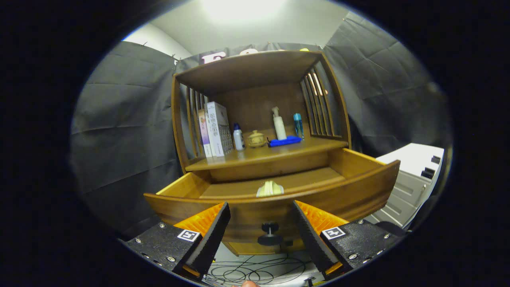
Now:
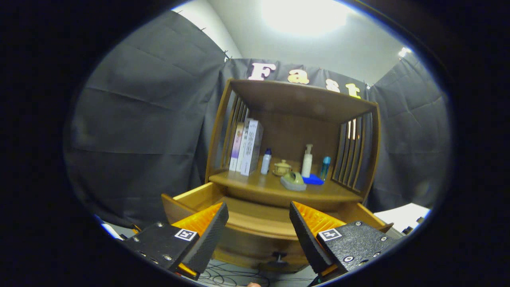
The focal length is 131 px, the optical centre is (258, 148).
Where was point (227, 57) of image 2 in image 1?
[176, 60]
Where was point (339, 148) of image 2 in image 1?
[306, 103]
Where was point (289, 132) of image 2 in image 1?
[251, 105]
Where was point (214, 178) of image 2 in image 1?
[191, 167]
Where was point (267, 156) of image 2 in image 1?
[237, 131]
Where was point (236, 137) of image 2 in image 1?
[201, 124]
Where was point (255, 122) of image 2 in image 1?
[212, 104]
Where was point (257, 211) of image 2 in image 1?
[247, 186]
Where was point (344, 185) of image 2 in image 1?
[324, 136]
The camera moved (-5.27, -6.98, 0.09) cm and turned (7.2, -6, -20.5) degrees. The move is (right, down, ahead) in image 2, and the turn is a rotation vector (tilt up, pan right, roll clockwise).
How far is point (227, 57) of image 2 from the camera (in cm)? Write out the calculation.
Match in image 1: (176, 60)
Lens distortion: too large to triangulate
Estimated depth ≈ 128.4 cm
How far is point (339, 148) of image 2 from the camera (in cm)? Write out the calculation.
Match in image 1: (306, 103)
Lens distortion: too large to triangulate
Estimated depth ≈ 61.1 cm
